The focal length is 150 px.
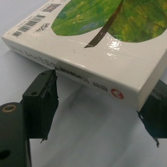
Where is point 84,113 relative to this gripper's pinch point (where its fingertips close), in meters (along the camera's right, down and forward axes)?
(-0.010, 0.017, 0.010)

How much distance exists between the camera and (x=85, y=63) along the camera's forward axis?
0.080 meters

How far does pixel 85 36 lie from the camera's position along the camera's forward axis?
9.2 cm

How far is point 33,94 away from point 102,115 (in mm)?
65

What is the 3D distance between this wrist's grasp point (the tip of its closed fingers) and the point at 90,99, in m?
0.017

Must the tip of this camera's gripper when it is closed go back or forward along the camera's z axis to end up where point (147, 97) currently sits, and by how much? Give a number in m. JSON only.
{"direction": "back", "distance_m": 0.036}

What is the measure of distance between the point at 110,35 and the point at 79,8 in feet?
0.144

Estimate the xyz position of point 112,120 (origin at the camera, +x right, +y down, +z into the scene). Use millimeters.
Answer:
(23, 30, 121)

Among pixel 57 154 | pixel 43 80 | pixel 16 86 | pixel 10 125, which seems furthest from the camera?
pixel 16 86

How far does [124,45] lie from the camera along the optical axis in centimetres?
8.0

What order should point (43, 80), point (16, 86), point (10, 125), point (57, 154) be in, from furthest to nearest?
1. point (16, 86)
2. point (57, 154)
3. point (43, 80)
4. point (10, 125)

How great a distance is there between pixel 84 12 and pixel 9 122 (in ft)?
0.281

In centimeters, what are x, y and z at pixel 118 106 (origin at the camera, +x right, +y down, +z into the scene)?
(2.9, 1.9, 12.6)

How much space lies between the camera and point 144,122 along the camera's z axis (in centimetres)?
8.6

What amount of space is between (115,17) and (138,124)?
0.271ft

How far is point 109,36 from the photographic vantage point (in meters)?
0.087

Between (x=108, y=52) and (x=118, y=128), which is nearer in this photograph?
(x=108, y=52)

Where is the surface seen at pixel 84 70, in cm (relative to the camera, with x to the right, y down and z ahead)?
(0.1, -0.7, 7.9)

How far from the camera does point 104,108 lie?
0.411 feet

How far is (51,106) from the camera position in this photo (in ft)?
0.288

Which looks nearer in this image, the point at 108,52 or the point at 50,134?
the point at 108,52

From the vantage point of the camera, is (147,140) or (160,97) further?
(147,140)

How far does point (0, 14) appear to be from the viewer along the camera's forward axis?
0.163 meters

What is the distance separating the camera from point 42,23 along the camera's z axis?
11.6cm

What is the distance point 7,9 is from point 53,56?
122 mm

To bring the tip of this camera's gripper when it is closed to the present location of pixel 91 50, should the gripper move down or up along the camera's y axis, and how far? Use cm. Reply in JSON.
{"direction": "up", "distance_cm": 2.6}

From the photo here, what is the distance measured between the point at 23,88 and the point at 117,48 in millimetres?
90
